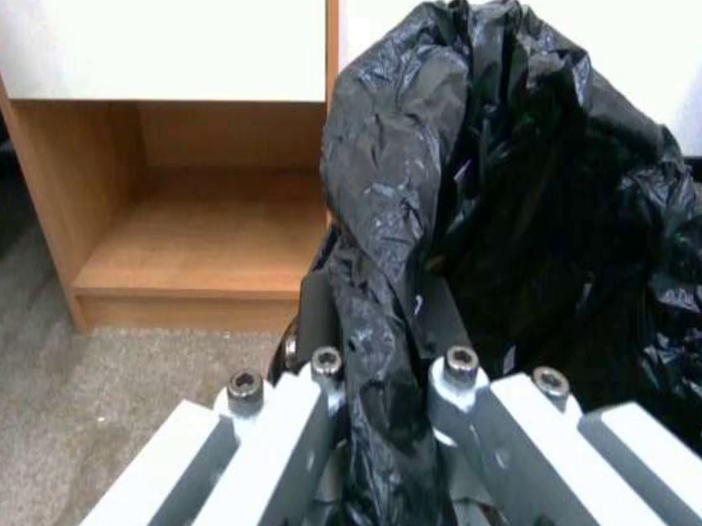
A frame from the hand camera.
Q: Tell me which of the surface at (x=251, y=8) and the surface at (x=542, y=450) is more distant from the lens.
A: the surface at (x=251, y=8)
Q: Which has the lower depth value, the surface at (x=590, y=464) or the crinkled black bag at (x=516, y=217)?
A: the surface at (x=590, y=464)
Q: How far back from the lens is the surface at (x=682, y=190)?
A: 0.176 meters
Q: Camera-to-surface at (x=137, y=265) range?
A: 0.609 meters
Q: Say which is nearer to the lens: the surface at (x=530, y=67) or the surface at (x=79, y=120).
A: the surface at (x=530, y=67)
